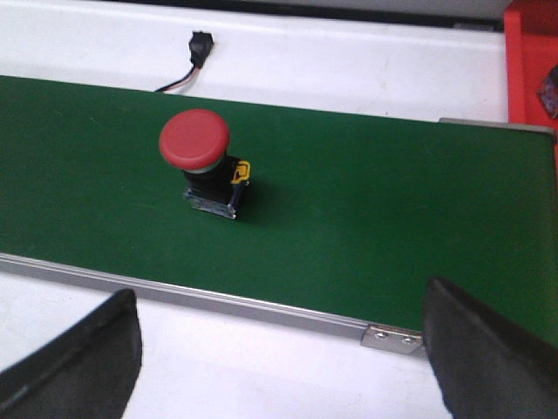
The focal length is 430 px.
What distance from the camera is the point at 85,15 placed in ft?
1.622

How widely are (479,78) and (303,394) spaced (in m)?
0.319

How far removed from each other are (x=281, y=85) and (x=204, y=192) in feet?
0.658

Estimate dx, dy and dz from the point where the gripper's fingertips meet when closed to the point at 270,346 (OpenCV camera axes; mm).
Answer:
(-7, 76, 200)

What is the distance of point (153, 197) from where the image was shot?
30.1 cm

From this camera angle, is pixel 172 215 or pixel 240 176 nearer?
pixel 240 176

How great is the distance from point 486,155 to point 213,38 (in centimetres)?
30.2

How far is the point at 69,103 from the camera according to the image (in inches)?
13.56

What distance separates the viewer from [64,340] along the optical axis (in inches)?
3.38

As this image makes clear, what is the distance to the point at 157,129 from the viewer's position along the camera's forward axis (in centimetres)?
32.6

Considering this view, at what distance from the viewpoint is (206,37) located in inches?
17.44

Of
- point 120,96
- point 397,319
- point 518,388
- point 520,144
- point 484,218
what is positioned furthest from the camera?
point 120,96

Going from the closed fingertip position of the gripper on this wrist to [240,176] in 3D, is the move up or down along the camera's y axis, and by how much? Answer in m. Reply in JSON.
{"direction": "up", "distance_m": 0.045}

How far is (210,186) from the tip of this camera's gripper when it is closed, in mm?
146

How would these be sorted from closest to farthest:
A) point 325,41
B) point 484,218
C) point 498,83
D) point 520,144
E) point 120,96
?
point 484,218
point 520,144
point 120,96
point 498,83
point 325,41

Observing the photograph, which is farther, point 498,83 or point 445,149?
point 498,83

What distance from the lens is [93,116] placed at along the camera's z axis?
13.25 inches

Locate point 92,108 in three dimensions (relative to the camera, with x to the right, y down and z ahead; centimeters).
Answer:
(-14.4, -7.1, 34.0)

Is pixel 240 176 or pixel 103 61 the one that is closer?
pixel 240 176

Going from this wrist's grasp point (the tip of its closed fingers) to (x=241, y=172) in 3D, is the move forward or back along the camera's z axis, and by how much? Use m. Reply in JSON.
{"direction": "forward", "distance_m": 0.136}

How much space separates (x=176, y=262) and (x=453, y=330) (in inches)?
8.24

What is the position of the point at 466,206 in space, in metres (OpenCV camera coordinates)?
(0.122, 0.004, 0.278)

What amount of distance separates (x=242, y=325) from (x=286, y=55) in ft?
0.884

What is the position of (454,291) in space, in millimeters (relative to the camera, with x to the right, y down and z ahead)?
(42, 22, 102)

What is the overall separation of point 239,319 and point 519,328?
264mm

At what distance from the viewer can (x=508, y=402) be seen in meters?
0.077

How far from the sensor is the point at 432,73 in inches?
16.22
